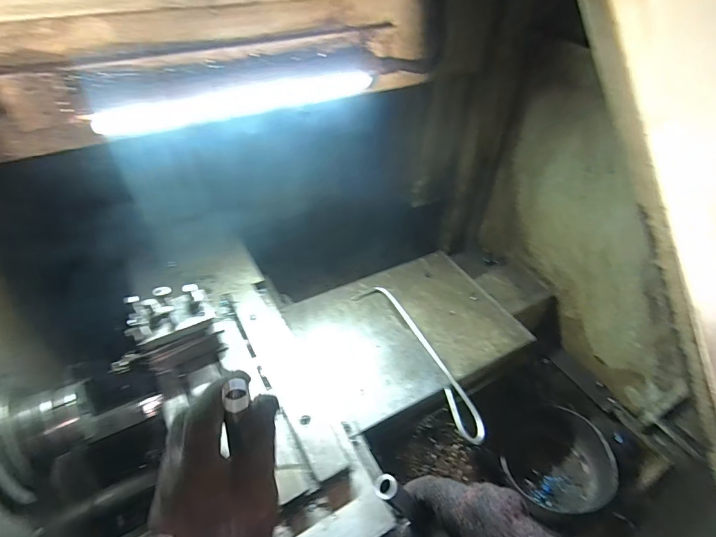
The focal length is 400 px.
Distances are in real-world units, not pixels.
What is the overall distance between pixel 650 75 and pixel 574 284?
417mm

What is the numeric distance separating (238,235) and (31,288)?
36.3cm

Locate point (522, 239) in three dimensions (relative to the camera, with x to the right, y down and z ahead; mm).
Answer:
(402, -70, 978)

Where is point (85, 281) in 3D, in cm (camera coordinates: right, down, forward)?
(-43.9, 2.1, 64.6)

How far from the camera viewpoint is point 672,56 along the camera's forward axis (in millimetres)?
617

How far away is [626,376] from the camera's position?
0.847 m

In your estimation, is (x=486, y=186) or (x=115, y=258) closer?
(x=115, y=258)

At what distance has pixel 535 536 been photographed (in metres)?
0.353

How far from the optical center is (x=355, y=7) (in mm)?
599

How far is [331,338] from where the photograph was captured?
0.716 m

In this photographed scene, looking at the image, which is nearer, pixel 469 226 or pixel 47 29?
pixel 47 29

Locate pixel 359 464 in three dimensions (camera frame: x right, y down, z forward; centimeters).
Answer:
(0.2, 25.3, 51.7)

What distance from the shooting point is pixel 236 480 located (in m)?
0.264

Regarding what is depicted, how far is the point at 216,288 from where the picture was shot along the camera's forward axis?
27.59 inches

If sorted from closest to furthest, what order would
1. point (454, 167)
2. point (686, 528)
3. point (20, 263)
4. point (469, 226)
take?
point (20, 263)
point (686, 528)
point (454, 167)
point (469, 226)

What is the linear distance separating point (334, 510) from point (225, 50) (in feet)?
1.973

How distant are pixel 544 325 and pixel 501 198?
1.086ft

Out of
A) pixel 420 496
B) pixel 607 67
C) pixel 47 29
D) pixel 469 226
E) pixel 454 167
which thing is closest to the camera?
pixel 607 67

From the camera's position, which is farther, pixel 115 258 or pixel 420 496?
pixel 115 258

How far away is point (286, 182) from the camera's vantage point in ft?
2.844

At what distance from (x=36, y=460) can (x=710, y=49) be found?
99.0 cm

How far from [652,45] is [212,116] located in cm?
69.3

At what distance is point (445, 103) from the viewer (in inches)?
33.22
